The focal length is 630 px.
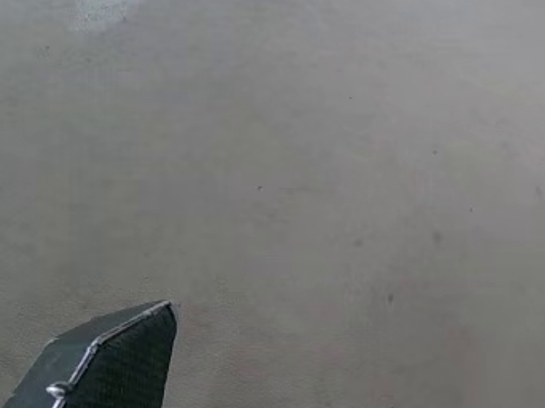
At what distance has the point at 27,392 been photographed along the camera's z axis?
69 mm

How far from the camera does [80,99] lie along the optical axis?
180 millimetres

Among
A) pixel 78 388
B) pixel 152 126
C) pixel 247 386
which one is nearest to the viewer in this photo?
pixel 78 388

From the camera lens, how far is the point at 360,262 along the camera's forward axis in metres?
0.159

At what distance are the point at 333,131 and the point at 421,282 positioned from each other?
54mm

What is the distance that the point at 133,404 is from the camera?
85 mm

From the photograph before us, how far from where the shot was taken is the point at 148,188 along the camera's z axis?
165mm

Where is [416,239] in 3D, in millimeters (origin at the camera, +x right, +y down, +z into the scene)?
(39, 10, 165)

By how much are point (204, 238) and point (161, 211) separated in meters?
0.013

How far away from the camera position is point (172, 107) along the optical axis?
0.599ft

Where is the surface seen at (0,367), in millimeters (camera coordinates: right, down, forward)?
(-56, 34, 133)

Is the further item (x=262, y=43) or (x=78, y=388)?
(x=262, y=43)

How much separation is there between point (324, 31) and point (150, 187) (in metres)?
0.085

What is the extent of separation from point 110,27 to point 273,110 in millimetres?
56

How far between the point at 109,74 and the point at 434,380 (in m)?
0.123

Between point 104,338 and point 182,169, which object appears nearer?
point 104,338

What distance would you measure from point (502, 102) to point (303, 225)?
87 mm

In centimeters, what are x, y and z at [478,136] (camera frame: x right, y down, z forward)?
(6.4, -2.1, 19.2)

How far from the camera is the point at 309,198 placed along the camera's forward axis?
0.169m

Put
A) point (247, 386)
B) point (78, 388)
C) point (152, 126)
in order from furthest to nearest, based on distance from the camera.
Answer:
point (152, 126)
point (247, 386)
point (78, 388)

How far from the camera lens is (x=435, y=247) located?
164 mm

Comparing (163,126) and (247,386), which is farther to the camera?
(163,126)

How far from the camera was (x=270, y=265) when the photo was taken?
0.155 meters
